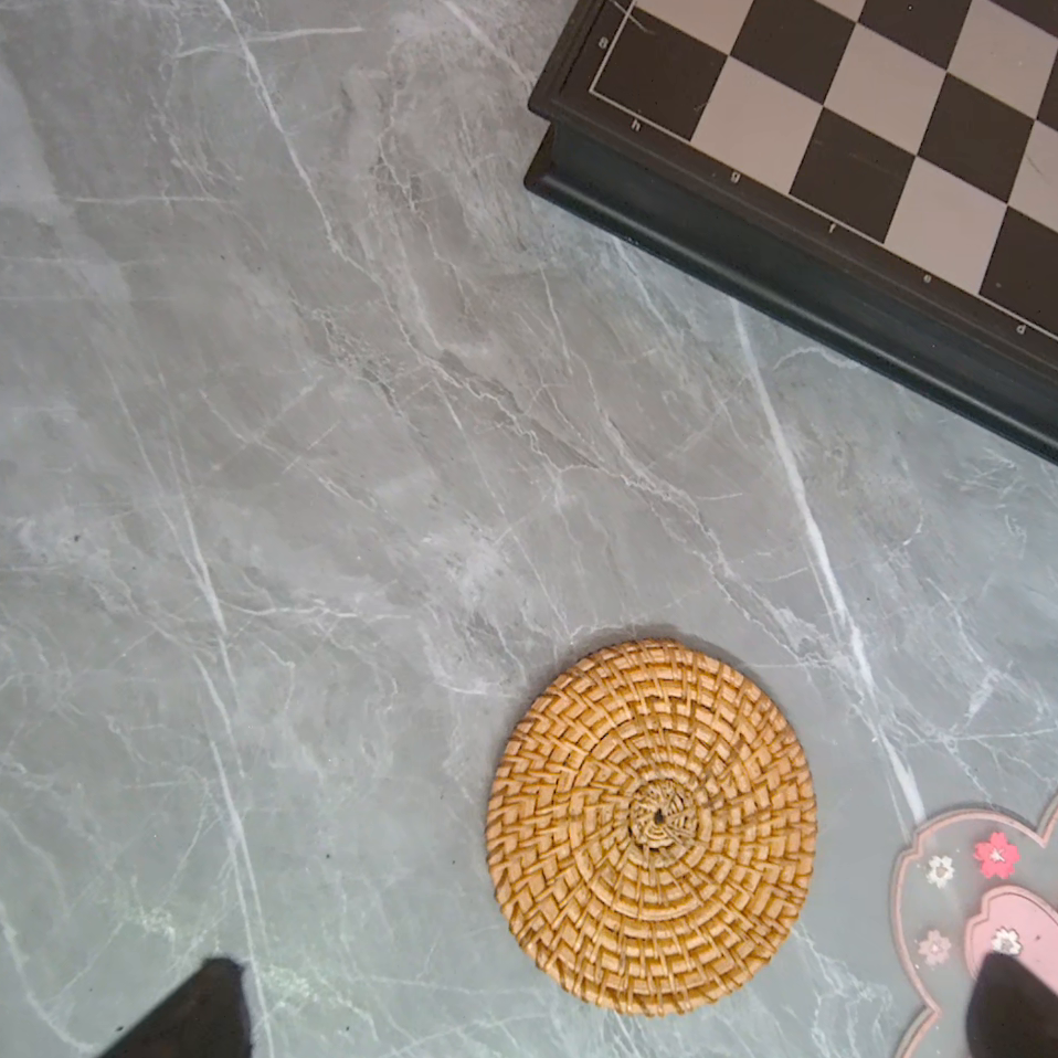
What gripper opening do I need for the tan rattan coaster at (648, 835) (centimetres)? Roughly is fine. 11cm
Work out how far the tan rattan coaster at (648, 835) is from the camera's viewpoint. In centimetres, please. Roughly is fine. 24cm
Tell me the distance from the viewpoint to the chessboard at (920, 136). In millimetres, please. 256mm
